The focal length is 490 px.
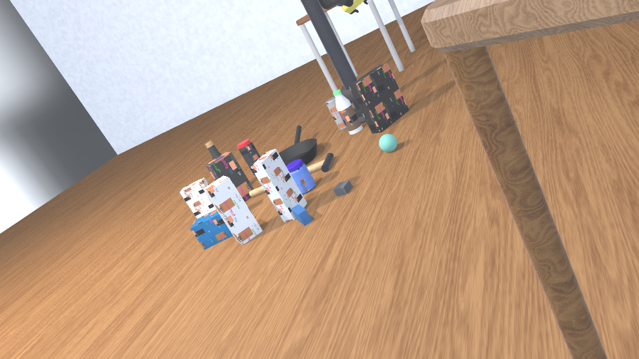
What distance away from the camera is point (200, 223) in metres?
1.528

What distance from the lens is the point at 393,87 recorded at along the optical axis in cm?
176.3

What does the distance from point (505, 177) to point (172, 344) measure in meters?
0.955

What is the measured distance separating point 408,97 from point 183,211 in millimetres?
1076

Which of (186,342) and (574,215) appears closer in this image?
(574,215)

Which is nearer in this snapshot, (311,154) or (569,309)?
(569,309)

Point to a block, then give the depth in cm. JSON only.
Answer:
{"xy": [301, 214], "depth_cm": 132.2}

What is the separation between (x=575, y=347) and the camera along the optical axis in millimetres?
422

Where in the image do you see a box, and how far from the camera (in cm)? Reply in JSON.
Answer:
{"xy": [379, 98], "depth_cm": 172.7}

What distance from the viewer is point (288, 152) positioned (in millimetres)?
2016

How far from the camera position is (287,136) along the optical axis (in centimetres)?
243.3

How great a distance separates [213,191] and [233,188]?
0.058 metres

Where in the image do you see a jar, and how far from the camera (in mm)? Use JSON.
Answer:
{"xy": [249, 152], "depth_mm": 2005}

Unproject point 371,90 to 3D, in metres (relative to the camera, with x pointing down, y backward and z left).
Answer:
(-0.312, -1.707, -0.181)

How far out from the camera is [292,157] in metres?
2.009

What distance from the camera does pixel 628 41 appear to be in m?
1.361

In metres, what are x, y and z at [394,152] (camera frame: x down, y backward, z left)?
(-0.082, -1.493, -0.229)

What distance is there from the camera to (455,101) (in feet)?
5.376

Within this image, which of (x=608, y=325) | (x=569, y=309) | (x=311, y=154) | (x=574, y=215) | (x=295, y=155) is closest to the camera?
(x=569, y=309)

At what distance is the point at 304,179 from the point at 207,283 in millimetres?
442
